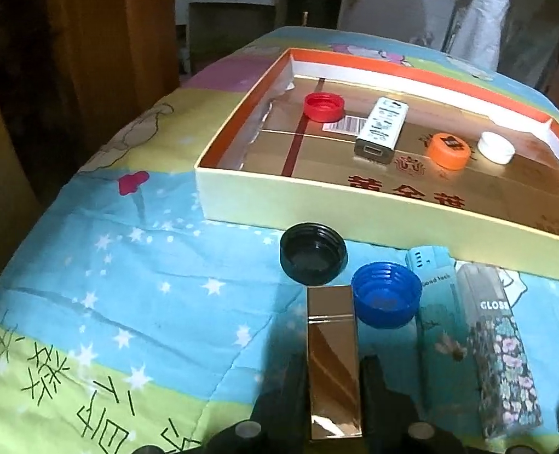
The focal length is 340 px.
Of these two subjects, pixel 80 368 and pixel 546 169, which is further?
pixel 546 169

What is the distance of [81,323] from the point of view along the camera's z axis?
5.12 inches

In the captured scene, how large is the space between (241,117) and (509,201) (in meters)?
0.191

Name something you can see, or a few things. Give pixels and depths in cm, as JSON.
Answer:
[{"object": "red cap", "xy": [324, 105], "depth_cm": 24.5}, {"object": "tray", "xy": [395, 217], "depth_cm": 14.8}, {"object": "quilt", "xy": [121, 291], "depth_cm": 14.3}, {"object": "blue cap", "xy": [387, 293], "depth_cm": 13.7}]

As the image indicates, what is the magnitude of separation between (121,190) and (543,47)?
1.675 meters

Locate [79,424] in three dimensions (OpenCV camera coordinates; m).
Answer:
(-0.084, 0.071, 0.099)

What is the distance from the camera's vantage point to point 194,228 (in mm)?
172

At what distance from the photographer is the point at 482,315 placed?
0.118 m

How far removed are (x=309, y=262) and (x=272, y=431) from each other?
8.2cm

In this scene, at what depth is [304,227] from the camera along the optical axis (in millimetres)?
159

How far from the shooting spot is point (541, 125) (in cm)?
28.0

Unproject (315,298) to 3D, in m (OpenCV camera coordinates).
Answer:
(0.013, 0.027, 0.125)

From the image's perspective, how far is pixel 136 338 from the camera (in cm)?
12.7

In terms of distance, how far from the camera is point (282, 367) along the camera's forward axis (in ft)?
0.399

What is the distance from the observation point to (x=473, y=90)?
289 millimetres

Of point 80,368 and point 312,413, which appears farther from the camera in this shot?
point 80,368

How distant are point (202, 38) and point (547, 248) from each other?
2.059 meters

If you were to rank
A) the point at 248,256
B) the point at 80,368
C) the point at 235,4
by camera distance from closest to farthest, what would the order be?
the point at 80,368
the point at 248,256
the point at 235,4
